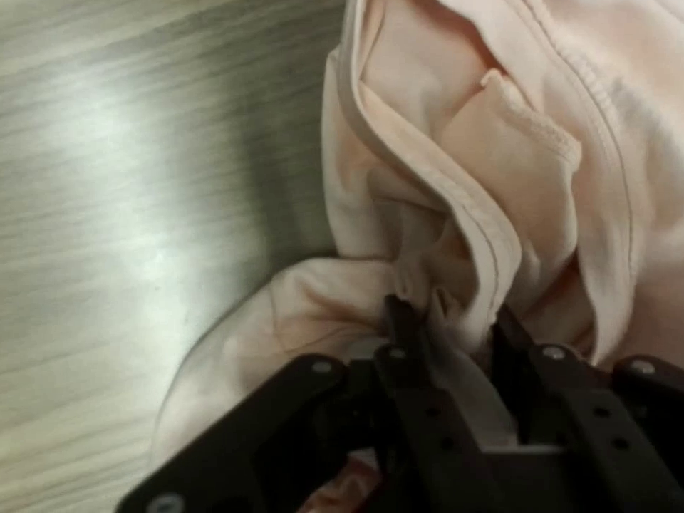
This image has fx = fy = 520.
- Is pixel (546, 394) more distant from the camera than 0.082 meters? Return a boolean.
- True
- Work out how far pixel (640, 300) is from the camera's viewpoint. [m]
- 0.151 meters.
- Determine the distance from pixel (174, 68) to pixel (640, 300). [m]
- 0.157 meters.
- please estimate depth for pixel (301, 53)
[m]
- 0.168 meters.
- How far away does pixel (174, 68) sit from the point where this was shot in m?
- 0.164 meters.
